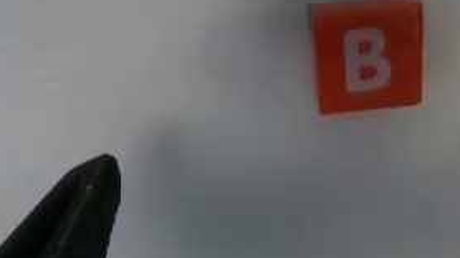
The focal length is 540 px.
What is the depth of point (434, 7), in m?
0.157
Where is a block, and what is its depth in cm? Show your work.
Position in the image: (368, 30)
Endpoints: (314, 59), (420, 48)
Span in the image = sqrt((420 - 314)**2 + (59 - 48)**2) = 107 px
Actual span ~ 2.9 cm
Distance = focal length * actual span / span in the image = 540 * 2.9 / 107 = 14.6 cm
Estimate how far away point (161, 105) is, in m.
0.171
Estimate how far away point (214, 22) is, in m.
0.158
